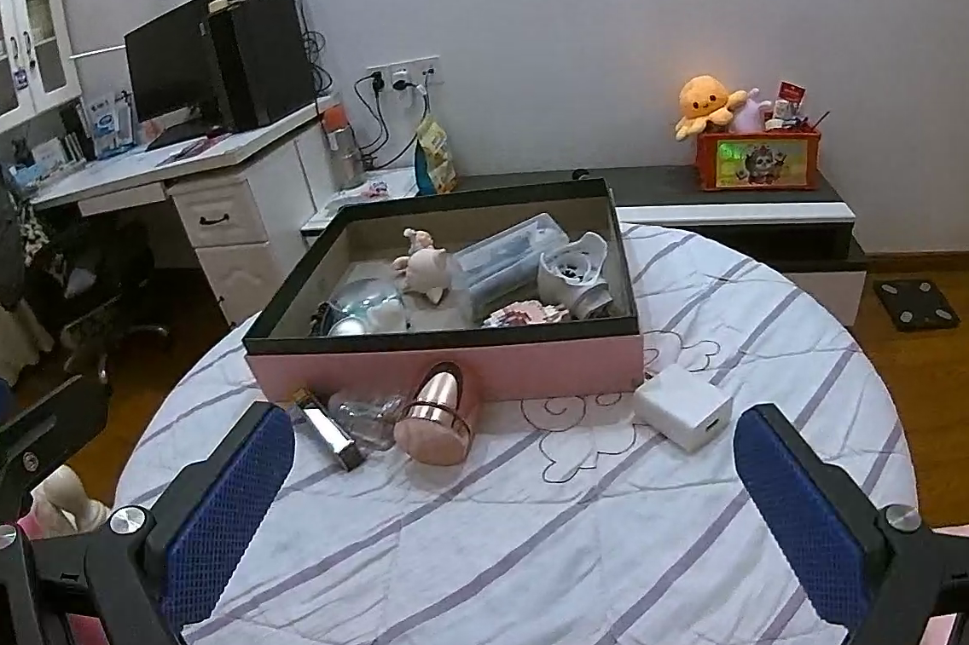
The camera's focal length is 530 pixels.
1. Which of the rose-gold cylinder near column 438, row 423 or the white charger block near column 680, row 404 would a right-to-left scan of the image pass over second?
the rose-gold cylinder
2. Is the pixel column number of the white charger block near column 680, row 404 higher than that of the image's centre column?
yes
